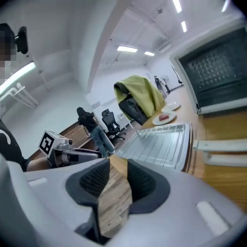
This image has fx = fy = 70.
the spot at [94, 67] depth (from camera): 1.431 m
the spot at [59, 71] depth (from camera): 1.570 m
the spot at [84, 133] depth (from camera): 2.325 m
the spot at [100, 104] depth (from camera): 2.698 m
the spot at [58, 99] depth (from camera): 1.941 m
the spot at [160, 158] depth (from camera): 0.211 m
